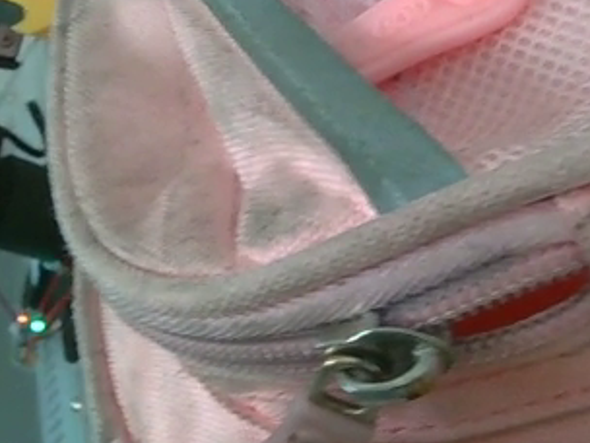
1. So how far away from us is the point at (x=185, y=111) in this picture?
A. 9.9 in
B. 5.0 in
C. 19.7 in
B. 5.0 in
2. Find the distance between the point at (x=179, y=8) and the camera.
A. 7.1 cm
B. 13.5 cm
B. 13.5 cm
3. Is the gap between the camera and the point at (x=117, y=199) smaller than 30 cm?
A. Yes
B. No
A. Yes
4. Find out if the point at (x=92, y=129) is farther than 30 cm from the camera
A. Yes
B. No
B. No
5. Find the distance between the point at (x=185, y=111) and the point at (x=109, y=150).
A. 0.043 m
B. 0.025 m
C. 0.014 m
C. 0.014 m
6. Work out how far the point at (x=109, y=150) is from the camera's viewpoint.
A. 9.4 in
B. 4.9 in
B. 4.9 in
